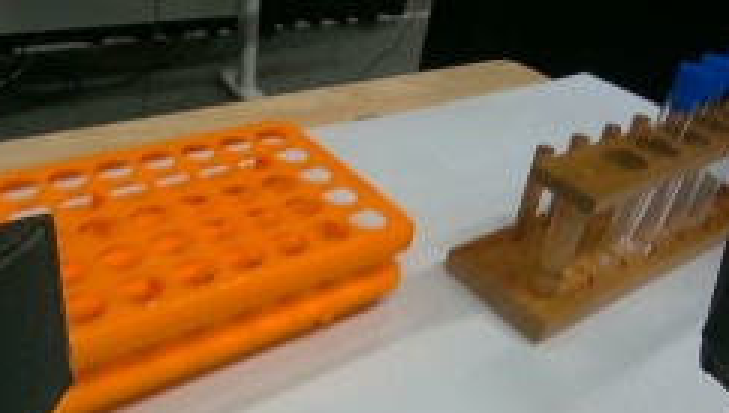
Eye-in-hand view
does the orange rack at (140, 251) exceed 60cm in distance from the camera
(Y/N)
N
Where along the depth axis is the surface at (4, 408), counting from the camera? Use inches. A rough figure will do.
3in
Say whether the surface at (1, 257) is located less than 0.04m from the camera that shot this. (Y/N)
N
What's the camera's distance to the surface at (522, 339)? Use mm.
330mm
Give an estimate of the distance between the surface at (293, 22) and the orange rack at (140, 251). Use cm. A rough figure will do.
241cm
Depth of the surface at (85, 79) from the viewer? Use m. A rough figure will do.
1.94m
